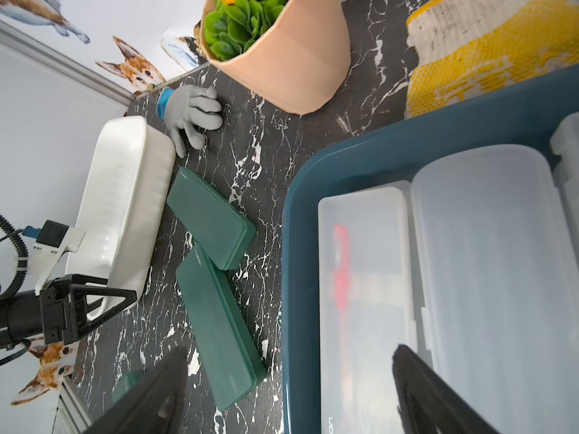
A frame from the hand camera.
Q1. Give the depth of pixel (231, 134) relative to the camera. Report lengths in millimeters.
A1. 400 mm, roughly.

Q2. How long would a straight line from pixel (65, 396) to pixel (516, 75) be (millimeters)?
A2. Straight line: 1006 mm.

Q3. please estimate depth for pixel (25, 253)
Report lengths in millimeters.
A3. Depth: 309 mm.

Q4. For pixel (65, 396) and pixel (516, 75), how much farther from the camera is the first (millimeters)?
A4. My estimate is 421 mm.

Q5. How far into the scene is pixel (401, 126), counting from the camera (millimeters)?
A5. Maybe 168 mm.

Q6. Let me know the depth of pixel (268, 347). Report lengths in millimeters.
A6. Pixel (268, 347) sits about 295 mm away.

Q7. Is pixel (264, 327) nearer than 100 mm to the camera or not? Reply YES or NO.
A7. NO.

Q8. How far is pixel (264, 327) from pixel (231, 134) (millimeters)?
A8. Roughly 280 mm in a straight line.

